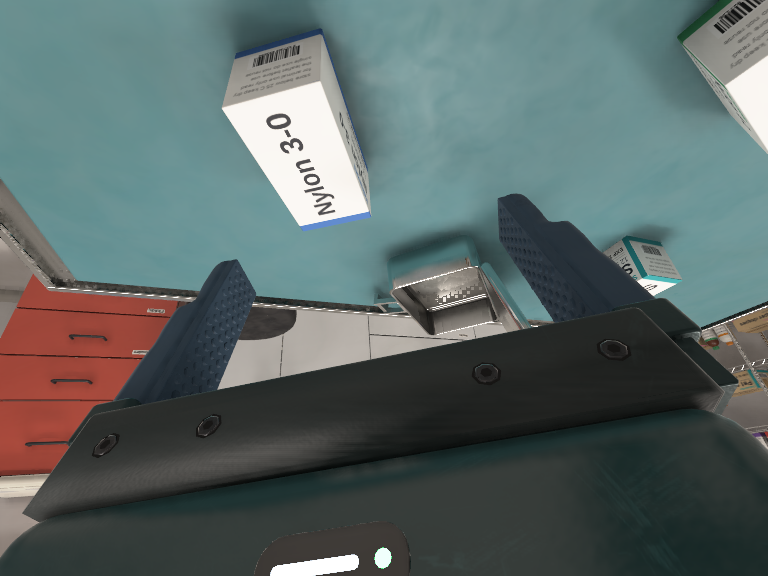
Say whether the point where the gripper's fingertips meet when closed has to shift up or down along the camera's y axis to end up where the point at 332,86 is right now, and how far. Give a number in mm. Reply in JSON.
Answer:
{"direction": "up", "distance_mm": 110}

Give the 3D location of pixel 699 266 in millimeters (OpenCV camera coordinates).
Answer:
(472, -32, 525)

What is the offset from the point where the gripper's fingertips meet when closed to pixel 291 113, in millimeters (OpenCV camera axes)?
(-47, -85, 54)

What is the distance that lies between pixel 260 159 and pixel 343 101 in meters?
0.07

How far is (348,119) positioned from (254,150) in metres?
0.08

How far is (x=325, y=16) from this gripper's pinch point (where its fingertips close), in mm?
166

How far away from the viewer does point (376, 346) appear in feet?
5.50

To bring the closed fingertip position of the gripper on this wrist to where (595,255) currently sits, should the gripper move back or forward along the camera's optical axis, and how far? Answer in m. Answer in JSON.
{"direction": "back", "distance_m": 0.054}

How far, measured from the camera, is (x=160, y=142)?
0.922ft

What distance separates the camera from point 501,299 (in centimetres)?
35.6

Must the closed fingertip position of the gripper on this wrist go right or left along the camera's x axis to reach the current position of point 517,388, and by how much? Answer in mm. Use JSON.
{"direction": "right", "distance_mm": 28}

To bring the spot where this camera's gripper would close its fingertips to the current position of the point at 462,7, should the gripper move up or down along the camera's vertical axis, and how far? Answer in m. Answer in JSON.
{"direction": "up", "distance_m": 0.157}

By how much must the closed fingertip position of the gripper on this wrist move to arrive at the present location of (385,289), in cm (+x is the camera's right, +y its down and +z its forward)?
(0.9, 1.9, 36.0)

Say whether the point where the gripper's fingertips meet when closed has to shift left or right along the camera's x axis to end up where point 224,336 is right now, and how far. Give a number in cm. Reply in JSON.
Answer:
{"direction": "left", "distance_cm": 5.2}

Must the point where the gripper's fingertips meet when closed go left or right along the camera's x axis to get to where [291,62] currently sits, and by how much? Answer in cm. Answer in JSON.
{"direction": "left", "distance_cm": 4.8}

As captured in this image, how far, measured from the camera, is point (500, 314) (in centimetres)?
44.8

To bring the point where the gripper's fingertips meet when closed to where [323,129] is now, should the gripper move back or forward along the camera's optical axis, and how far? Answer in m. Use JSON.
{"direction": "forward", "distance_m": 0.064}

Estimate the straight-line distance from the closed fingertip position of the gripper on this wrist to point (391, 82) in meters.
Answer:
0.17

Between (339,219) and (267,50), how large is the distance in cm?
12.0

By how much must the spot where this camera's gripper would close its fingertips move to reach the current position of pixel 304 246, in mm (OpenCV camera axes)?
(-86, -32, 259)
